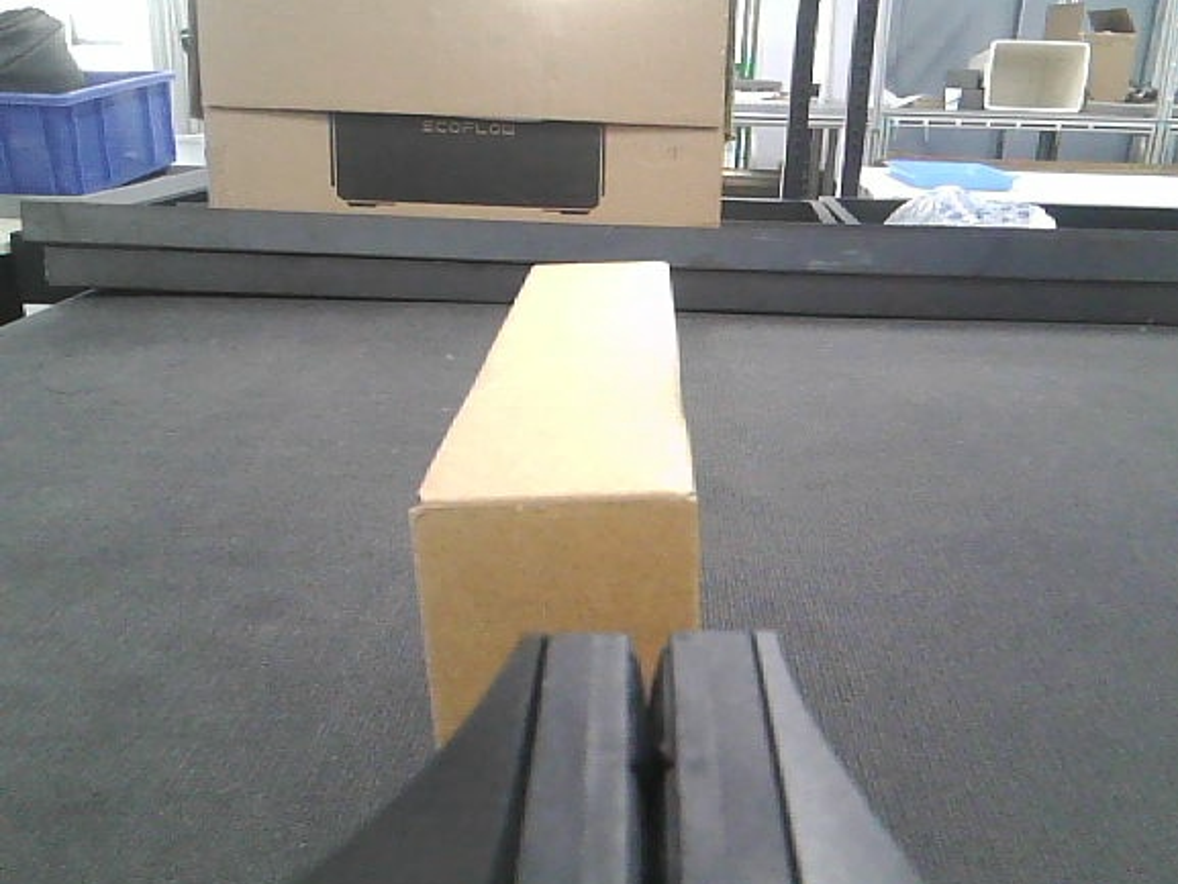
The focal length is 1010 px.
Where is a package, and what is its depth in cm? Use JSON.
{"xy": [564, 478], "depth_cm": 18.6}
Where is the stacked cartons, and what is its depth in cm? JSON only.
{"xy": [458, 99], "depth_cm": 89.0}
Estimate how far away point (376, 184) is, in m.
0.914
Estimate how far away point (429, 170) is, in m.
0.910
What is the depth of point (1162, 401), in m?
0.719
